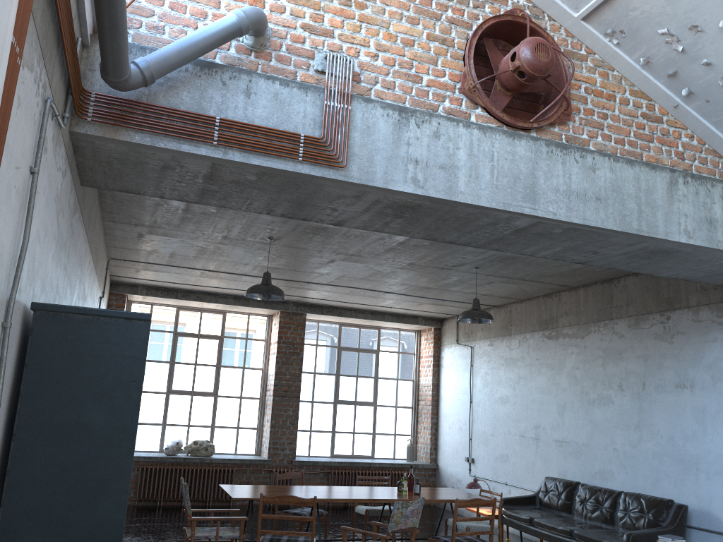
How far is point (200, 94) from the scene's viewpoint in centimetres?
414

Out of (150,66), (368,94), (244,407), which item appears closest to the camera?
(150,66)

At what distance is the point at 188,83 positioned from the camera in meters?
4.12

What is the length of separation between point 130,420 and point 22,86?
1636 millimetres

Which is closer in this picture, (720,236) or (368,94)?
(368,94)

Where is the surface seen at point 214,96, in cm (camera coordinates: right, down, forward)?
(-98, -116, 417)

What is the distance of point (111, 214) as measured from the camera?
719cm

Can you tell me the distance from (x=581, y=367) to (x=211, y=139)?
710cm

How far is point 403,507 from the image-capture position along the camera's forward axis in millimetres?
6292

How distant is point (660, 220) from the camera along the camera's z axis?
535 cm

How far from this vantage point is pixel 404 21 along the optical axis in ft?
16.2

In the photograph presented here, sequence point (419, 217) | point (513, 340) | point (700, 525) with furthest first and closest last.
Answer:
point (513, 340)
point (700, 525)
point (419, 217)

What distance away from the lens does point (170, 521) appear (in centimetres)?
975

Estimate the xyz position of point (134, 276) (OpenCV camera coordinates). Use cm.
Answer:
(-396, 10, 1091)

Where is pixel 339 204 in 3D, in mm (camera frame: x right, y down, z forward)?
(-174, -522, 4899)

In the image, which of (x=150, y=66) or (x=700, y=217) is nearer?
(x=150, y=66)

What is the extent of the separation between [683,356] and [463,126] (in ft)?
15.5

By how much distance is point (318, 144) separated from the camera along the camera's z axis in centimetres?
433

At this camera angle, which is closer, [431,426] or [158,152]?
[158,152]

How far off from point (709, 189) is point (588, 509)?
464 cm

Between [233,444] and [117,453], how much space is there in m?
9.91

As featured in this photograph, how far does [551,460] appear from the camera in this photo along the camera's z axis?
9.70m

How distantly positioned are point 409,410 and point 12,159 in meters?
12.4
